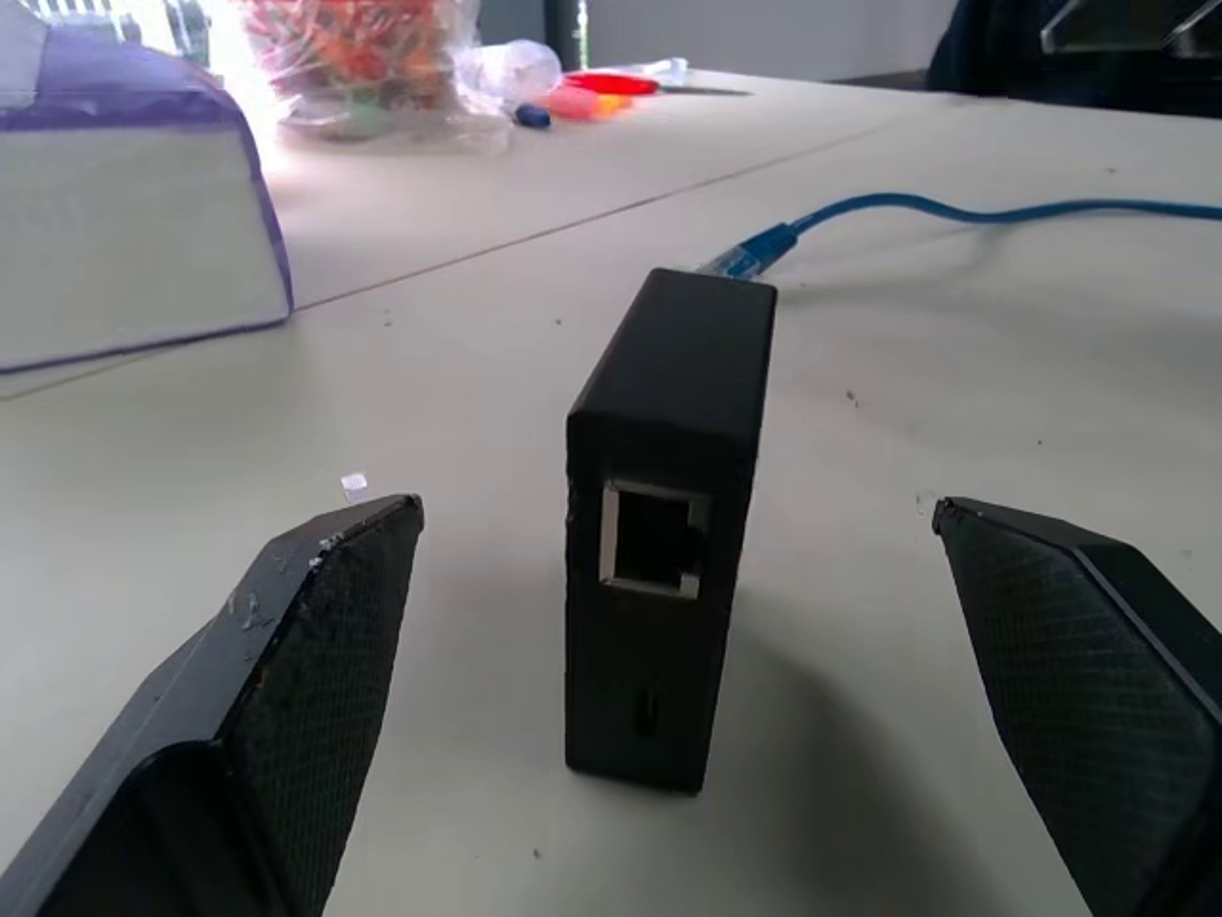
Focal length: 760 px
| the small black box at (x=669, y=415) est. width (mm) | 18 |
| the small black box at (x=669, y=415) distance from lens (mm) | 77 |
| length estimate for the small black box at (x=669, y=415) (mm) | 70 |
